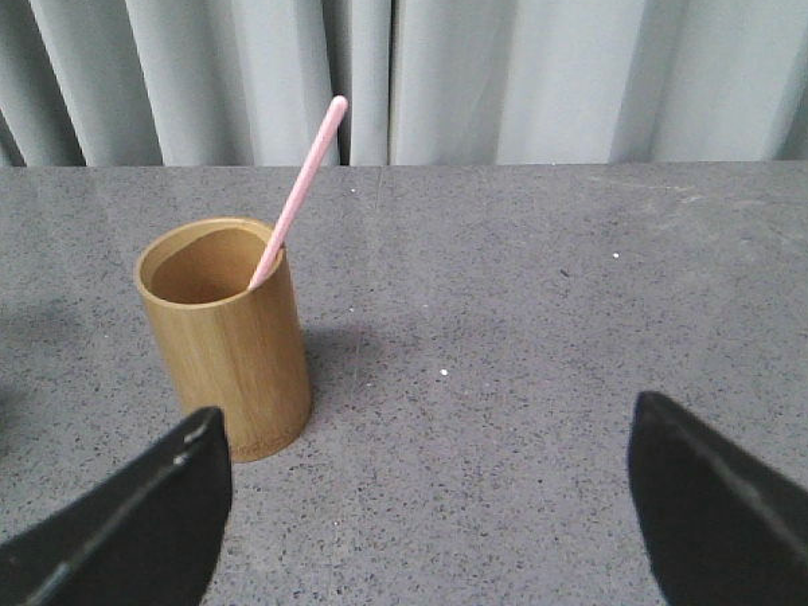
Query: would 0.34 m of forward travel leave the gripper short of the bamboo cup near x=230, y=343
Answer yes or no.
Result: no
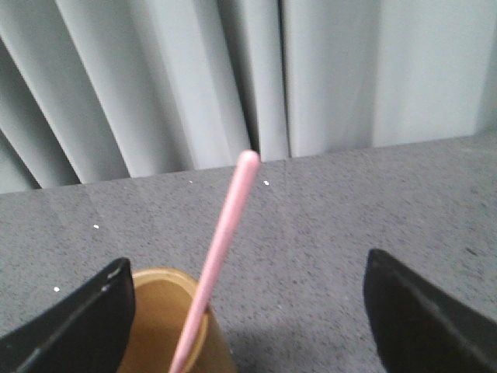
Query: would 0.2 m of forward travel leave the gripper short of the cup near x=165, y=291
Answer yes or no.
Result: no
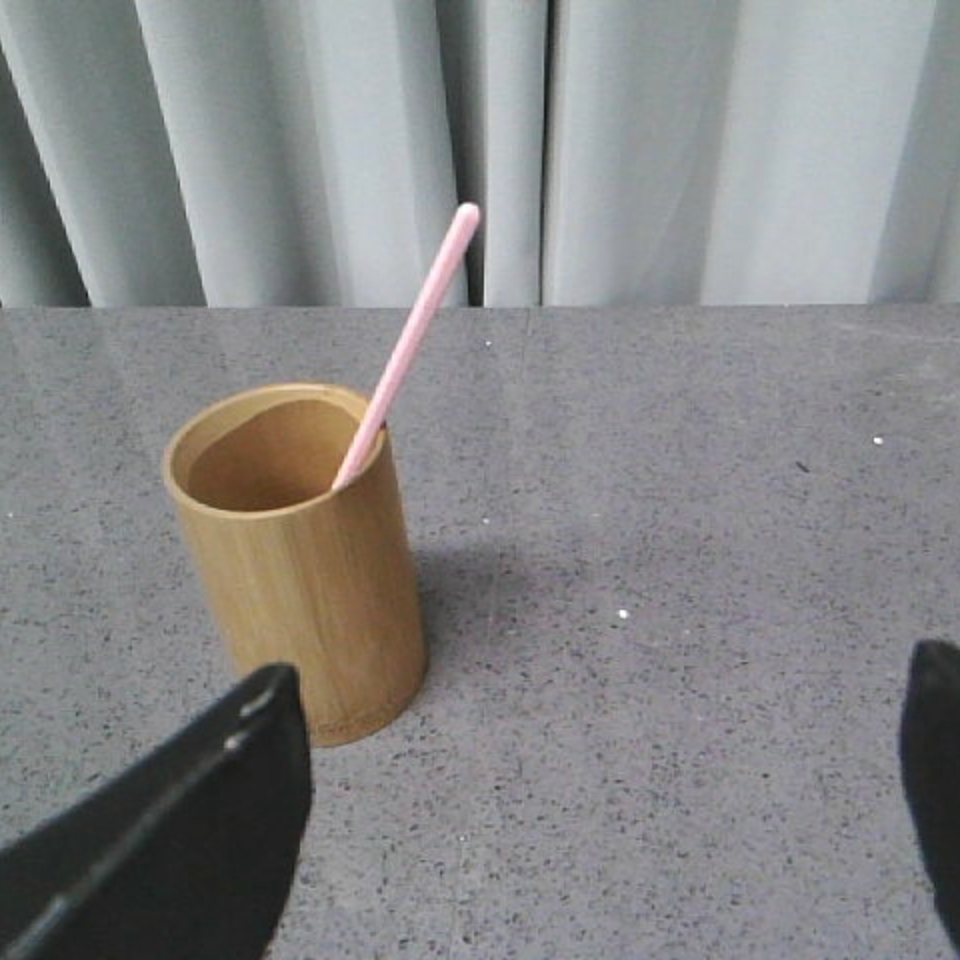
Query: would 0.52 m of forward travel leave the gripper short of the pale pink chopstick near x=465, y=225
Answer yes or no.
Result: no
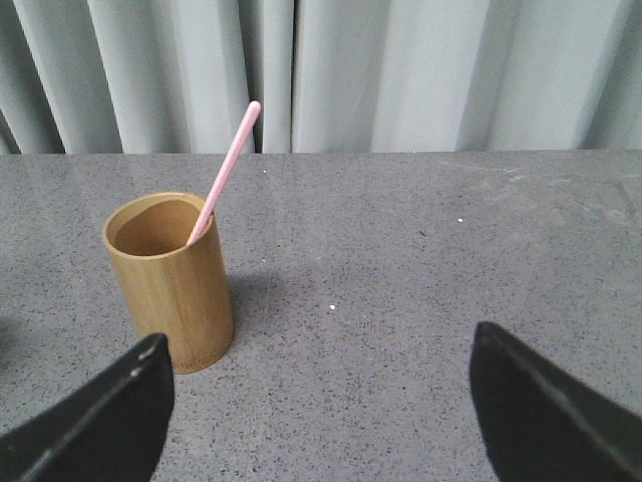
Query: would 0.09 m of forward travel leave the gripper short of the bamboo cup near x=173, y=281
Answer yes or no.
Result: yes
